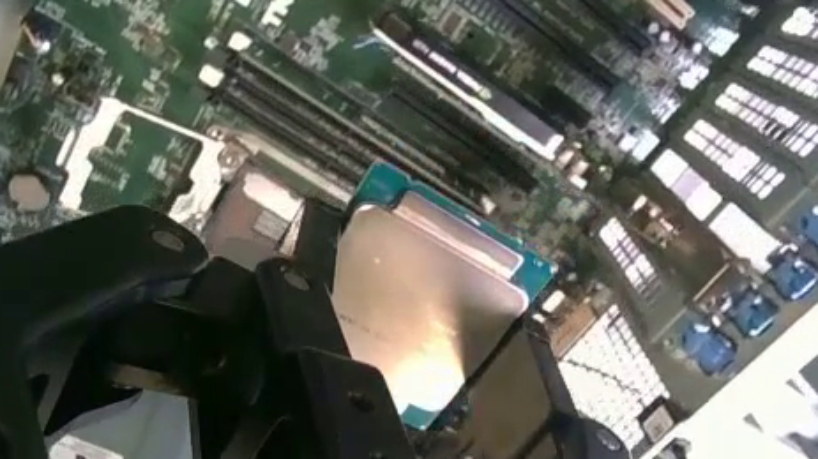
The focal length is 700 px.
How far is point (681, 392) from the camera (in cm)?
27.8
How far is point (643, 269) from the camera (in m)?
0.318
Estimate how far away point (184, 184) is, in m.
0.356
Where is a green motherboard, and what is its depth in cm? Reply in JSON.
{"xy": [198, 18], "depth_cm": 32.1}
